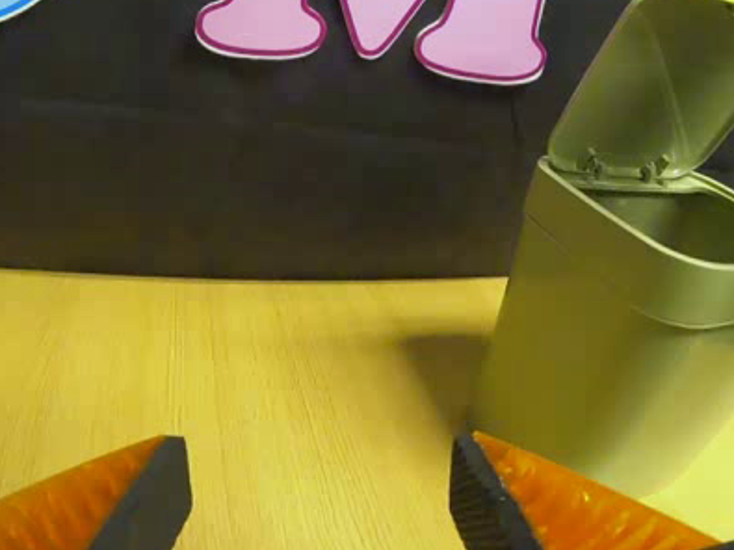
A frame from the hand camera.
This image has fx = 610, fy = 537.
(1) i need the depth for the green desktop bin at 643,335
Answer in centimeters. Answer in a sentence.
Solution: The z-distance from the camera to the green desktop bin at 643,335 is 34.1 cm.
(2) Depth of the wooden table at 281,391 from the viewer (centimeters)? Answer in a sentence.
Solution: The wooden table at 281,391 lies at roughly 54.1 cm from the camera.
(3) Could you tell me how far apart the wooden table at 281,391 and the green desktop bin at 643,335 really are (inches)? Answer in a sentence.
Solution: Going straight from the wooden table at 281,391 to the green desktop bin at 643,335 covers 12.9 in.
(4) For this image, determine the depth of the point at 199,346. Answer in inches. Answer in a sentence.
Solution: Looking through the camera, the point at 199,346 is about 22.5 in away.
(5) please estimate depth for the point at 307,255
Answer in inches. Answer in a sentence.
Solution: The point at 307,255 sits 25.8 in from the camera.
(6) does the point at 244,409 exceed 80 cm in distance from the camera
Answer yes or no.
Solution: No
